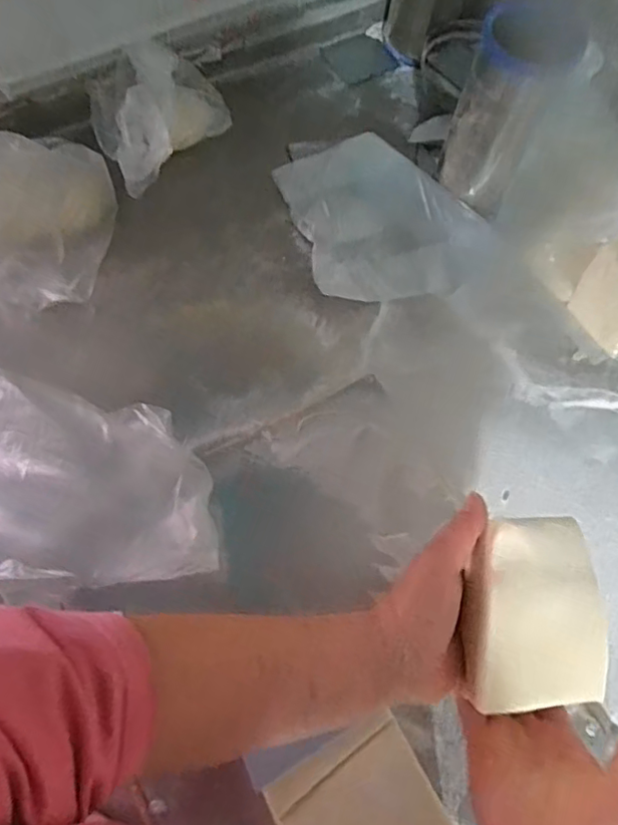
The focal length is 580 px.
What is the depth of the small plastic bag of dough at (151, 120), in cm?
66.6
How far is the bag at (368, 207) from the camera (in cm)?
67.3
